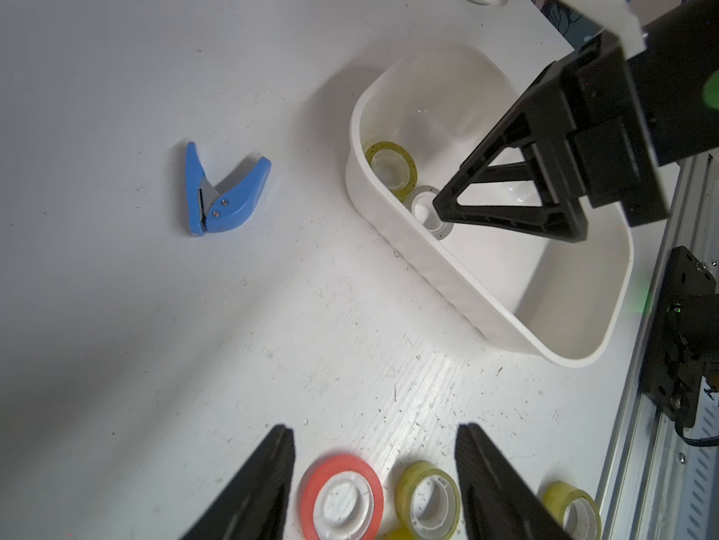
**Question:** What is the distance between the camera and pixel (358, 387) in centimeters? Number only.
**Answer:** 22.5

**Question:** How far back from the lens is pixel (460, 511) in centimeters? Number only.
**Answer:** 21.1

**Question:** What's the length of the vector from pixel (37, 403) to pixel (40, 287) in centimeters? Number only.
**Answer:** 6.0

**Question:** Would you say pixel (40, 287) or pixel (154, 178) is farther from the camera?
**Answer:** pixel (154, 178)

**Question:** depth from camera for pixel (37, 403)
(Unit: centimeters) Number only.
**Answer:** 17.7

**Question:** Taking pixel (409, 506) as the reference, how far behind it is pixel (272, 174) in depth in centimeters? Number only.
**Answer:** 4.0

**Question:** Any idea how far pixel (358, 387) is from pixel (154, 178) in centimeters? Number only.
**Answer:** 20.0

